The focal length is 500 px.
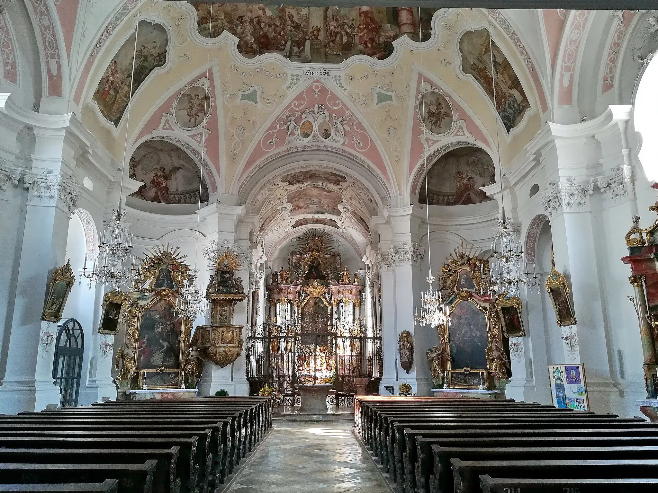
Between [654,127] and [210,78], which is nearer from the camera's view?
[654,127]

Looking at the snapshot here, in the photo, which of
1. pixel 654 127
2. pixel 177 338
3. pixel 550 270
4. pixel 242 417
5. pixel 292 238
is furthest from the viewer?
pixel 292 238

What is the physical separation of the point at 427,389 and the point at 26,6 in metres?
12.8

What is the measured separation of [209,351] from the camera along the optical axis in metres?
13.3

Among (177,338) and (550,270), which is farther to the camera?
(177,338)

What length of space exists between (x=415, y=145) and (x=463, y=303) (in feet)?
15.5

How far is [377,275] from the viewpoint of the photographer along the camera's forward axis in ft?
62.2

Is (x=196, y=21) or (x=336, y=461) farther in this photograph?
(x=196, y=21)

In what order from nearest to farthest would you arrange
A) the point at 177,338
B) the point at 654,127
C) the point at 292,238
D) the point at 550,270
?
the point at 654,127
the point at 550,270
the point at 177,338
the point at 292,238

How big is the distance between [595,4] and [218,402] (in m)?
7.58

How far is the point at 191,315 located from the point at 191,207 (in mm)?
3697

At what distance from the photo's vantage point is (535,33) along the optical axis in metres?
10.0

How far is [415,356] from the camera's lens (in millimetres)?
14015

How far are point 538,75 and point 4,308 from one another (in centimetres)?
1086

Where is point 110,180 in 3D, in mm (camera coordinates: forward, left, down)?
(11775, 5145, -1541)

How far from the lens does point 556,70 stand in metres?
9.72

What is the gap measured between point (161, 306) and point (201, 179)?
408 centimetres

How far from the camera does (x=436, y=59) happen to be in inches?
499

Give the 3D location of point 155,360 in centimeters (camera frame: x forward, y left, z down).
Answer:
(1358, 471, 309)

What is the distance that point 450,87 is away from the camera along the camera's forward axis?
1303 centimetres

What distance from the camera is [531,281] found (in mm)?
11327

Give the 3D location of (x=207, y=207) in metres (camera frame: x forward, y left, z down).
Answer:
(14.52, 3.53, -1.12)

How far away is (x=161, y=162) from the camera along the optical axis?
1549 cm
